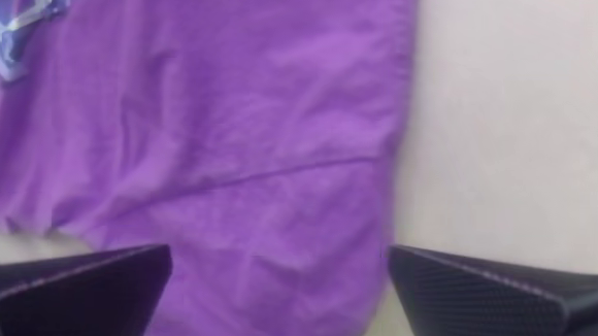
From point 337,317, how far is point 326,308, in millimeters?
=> It comes to 8 millimeters.
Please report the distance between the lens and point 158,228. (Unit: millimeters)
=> The camera is 187 millimeters from point 158,228.
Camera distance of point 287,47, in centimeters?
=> About 14.0 centimeters.
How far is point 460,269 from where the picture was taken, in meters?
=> 0.070 meters, roughly.
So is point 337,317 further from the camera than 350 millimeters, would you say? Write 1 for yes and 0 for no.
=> 0
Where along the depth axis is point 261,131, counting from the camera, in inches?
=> Depth: 6.1 inches.
